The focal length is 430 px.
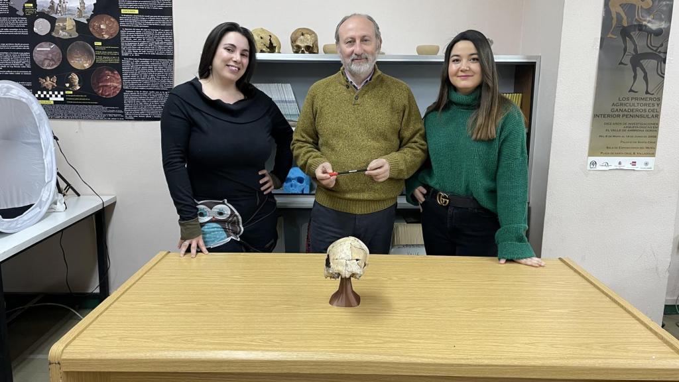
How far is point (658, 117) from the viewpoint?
2037mm

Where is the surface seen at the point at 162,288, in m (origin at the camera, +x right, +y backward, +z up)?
(-0.50, -1.22, -0.27)

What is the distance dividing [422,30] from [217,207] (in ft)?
5.18

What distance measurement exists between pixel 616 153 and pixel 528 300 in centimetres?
134

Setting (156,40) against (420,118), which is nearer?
(420,118)

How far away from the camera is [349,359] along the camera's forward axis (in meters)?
0.89

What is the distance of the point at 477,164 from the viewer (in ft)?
4.89

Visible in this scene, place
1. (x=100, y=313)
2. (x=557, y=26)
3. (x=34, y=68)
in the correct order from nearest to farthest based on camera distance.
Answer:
(x=100, y=313) < (x=557, y=26) < (x=34, y=68)

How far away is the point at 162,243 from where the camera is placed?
2648 mm

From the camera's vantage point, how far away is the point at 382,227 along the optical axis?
1.70 metres

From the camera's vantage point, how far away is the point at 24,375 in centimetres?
203

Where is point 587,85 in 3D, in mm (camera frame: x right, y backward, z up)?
(1159, -2021, 494)

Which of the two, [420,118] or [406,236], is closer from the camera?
[420,118]

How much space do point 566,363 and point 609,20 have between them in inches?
68.7

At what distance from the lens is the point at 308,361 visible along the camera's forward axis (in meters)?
0.89

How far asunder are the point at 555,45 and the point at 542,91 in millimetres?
240

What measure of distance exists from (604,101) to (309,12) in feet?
5.20

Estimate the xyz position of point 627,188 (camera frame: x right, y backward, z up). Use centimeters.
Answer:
(142, -213, 1)

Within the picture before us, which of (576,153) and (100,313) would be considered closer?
(100,313)

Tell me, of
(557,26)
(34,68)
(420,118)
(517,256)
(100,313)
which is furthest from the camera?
(34,68)

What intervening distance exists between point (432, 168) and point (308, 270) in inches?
24.7

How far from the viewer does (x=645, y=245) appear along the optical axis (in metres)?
2.18

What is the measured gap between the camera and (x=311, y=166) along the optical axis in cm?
160
